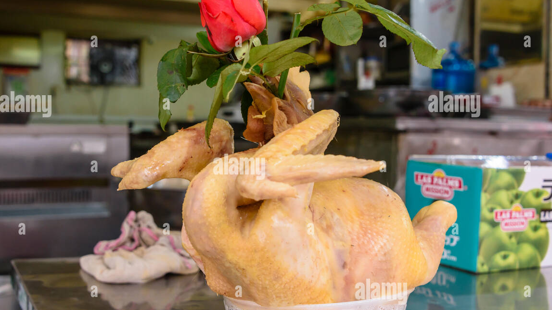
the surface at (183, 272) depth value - 4.2 feet
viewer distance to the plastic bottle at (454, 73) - 10.1 feet
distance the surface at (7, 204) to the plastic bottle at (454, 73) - 5.5 feet
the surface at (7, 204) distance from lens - 7.9 feet
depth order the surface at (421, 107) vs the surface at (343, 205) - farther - the surface at (421, 107)
